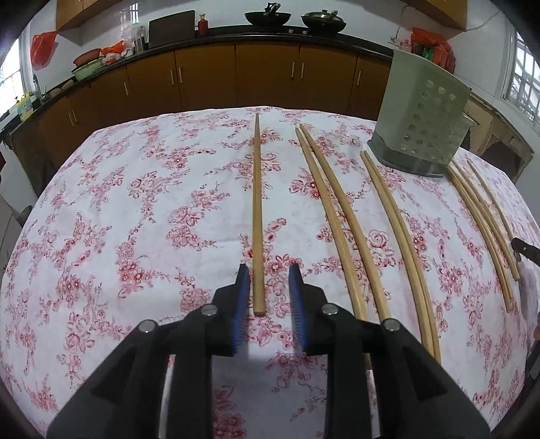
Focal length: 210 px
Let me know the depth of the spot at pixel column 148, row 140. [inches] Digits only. 9.4
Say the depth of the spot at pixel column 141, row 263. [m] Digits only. 0.129
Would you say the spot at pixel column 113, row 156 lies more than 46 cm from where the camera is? no
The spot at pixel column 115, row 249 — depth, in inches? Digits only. 5.3
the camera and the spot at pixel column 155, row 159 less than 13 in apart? yes
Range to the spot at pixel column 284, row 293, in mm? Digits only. 124
